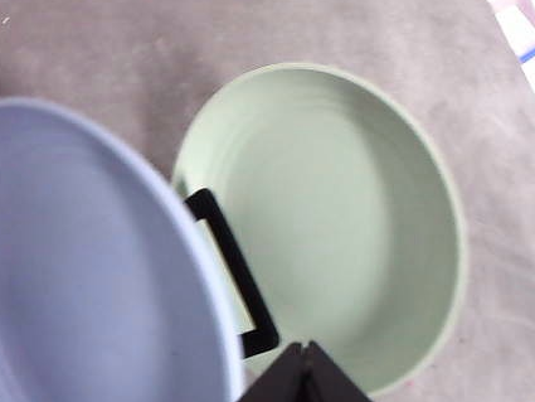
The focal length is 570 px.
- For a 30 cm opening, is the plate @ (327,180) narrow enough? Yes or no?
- Yes
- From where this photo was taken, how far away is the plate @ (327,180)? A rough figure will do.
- Around 34 cm
